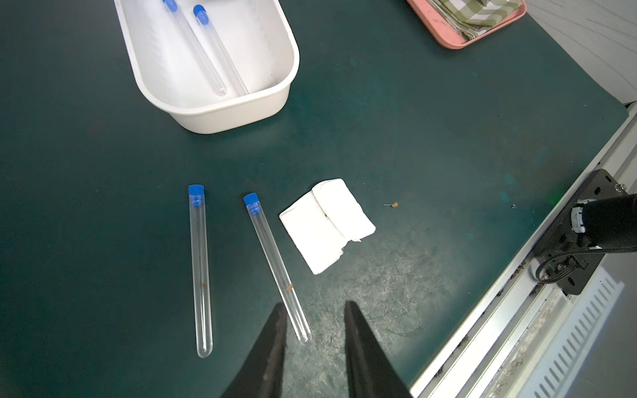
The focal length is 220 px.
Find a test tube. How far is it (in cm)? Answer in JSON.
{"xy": [250, 199], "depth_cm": 25.3}
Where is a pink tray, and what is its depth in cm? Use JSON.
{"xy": [450, 39], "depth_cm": 36.9}
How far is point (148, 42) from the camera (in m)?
0.271
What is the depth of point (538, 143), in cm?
34.7
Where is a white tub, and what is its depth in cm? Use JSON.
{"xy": [250, 22], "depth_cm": 32.2}
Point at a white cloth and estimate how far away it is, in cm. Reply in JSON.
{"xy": [323, 220], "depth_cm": 26.7}
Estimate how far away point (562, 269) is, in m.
0.284
